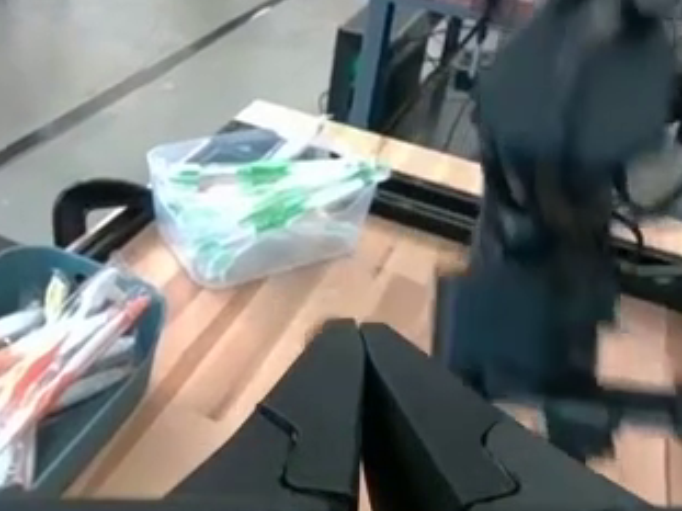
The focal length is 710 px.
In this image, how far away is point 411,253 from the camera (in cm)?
75.9

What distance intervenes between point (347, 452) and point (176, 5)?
14.717ft

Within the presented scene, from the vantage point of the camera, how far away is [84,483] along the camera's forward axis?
47.8 centimetres

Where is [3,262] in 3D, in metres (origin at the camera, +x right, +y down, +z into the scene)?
(-0.259, 0.005, 0.527)

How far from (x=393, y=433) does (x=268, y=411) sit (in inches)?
0.57

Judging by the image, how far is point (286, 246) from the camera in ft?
2.301

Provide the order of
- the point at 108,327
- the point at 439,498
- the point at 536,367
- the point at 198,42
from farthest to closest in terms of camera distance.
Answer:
the point at 198,42, the point at 108,327, the point at 536,367, the point at 439,498

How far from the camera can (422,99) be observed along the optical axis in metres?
2.852

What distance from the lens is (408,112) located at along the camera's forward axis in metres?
2.705

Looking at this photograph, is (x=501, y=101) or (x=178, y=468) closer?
(x=501, y=101)

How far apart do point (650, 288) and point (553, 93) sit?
532 millimetres

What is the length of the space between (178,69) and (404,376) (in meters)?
3.506

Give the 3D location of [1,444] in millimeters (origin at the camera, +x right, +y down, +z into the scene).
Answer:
(-217, 120, 440)

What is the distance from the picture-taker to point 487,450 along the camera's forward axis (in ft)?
0.224

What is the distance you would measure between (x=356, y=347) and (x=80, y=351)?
1.471 feet

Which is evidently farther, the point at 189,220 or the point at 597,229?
the point at 189,220

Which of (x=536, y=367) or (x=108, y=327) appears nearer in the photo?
(x=536, y=367)

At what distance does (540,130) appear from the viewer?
27.0cm

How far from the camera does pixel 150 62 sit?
3.384 metres

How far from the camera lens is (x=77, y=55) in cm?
335.7

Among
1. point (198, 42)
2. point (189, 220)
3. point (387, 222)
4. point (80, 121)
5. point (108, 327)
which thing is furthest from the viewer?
point (198, 42)

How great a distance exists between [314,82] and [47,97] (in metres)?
1.233

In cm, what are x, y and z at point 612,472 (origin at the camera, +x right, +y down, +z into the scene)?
(20.6, 16.5, 55.8)
